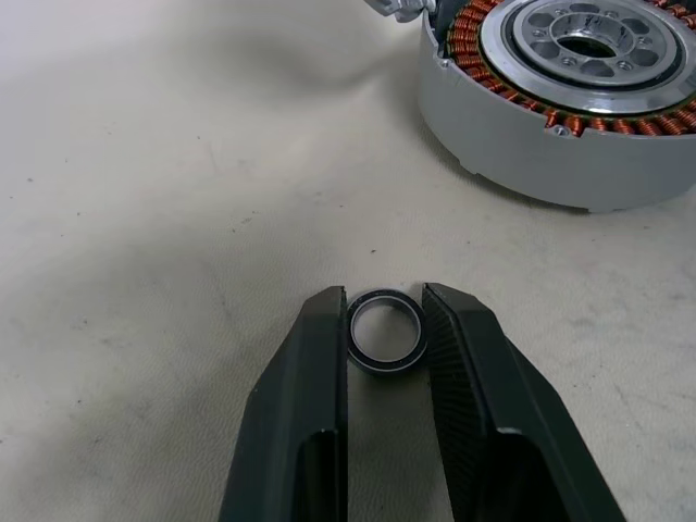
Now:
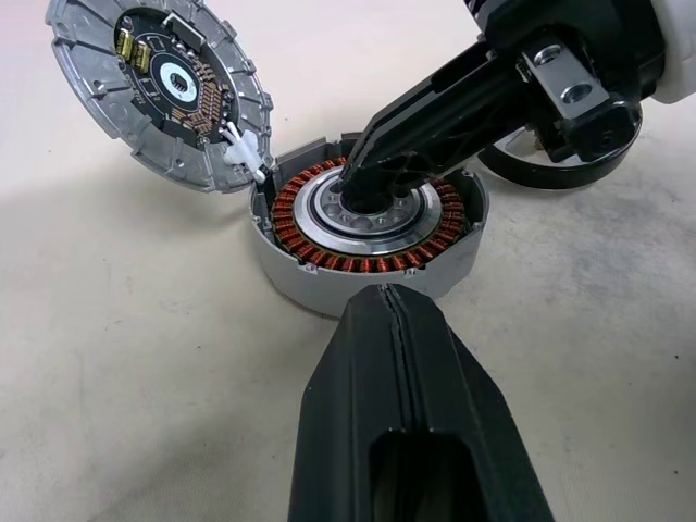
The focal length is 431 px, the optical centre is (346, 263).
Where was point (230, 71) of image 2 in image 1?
out of view
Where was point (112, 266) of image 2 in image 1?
[214, 144]
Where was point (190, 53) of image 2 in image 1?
out of view
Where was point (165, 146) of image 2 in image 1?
out of view
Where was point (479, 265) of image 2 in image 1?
out of view
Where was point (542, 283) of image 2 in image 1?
out of view
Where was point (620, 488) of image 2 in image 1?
out of view
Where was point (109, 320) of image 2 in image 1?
[234, 216]
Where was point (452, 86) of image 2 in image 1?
out of view
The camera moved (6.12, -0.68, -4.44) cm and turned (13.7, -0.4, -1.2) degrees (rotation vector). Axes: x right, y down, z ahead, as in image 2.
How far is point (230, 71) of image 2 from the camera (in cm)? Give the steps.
Match in image 1: out of view, so can't triangulate
Depth: about 18.4 cm
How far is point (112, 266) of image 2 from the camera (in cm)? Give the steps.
Match in image 1: (214, 144)
Lens distortion: small
Without the rotation = (214, 144) rotated by (-13.7, 0.4, 1.2) degrees = (223, 247)
Parallax in x = 223 - 112 = 111 px
Pixels from centre = 223 - 346 = -123 px
Depth = (focal length * move right - pixels from centre * move ahead) / parallax = (431 * 6.12 - (-123) * (-4.44)) / 111 = (2637.72 - 546.12) / 111 = 2091.6 / 111 = 18.8 cm
